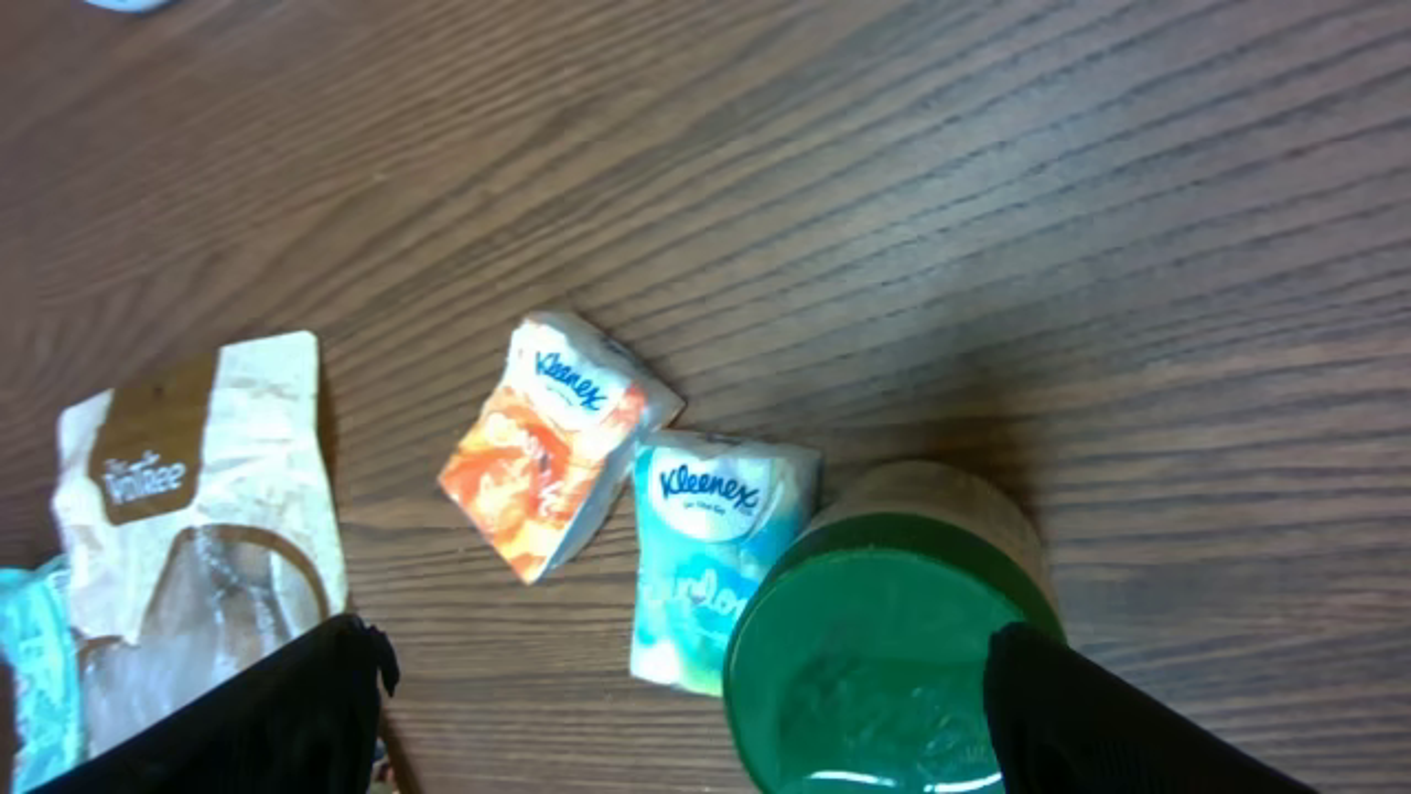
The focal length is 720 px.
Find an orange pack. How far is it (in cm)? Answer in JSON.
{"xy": [541, 459], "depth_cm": 22.1}
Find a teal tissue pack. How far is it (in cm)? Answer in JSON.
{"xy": [728, 486], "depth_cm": 19.8}
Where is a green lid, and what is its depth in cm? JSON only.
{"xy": [878, 607], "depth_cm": 13.2}
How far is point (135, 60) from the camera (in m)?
0.312
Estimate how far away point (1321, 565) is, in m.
0.175
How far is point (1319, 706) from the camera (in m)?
0.178
